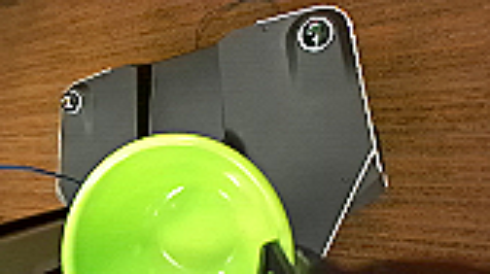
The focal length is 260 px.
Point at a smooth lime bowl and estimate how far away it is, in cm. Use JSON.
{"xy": [176, 211], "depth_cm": 16.1}
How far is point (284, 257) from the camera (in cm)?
11.0
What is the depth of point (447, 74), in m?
0.548
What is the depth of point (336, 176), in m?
0.382
